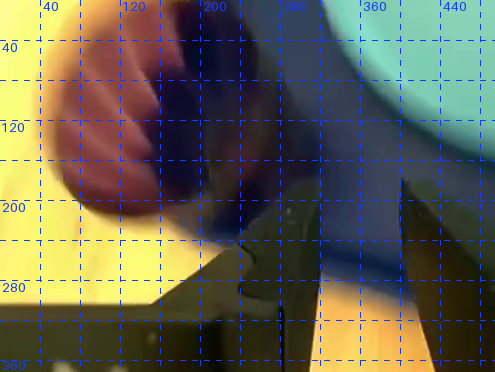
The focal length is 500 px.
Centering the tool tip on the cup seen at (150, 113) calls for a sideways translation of 0.069 m left.
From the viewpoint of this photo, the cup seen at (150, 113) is 0.179 m away.
